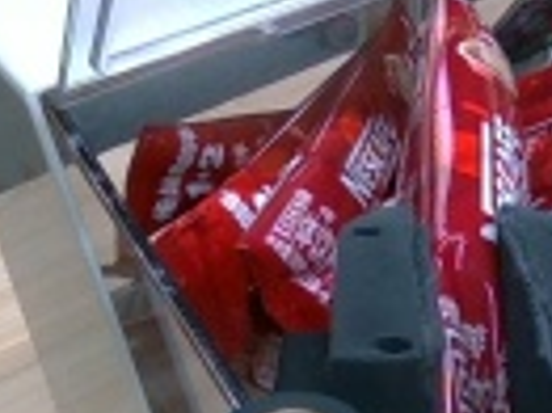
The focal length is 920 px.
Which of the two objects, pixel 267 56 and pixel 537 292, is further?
pixel 267 56

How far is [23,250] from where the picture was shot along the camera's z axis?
0.222m

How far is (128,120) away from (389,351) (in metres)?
0.108

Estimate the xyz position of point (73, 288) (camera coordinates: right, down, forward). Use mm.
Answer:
(-41, 17, 195)

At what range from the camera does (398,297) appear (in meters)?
0.085

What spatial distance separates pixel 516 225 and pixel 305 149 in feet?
0.266

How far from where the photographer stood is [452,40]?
0.155m

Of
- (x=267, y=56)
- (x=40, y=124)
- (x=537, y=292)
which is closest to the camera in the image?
(x=537, y=292)

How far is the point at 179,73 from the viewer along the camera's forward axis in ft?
0.578

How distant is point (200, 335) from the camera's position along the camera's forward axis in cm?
15.3

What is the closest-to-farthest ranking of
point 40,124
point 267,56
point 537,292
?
point 537,292, point 40,124, point 267,56

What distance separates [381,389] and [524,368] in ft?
0.058

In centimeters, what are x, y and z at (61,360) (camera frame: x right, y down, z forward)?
(-5.5, 4.0, 24.5)

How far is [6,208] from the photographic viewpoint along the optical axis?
0.709 feet

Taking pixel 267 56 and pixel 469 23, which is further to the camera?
pixel 267 56

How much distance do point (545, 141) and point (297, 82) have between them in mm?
56

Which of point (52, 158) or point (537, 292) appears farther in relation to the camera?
point (52, 158)

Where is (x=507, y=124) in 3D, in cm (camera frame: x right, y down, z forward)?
(3.5, -1.2, 13.5)

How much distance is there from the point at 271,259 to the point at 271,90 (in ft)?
0.195

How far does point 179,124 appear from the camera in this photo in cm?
18.0

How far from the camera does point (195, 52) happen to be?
16.5cm

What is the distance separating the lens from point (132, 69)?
15.8 cm

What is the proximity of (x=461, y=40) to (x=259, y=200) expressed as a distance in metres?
0.049
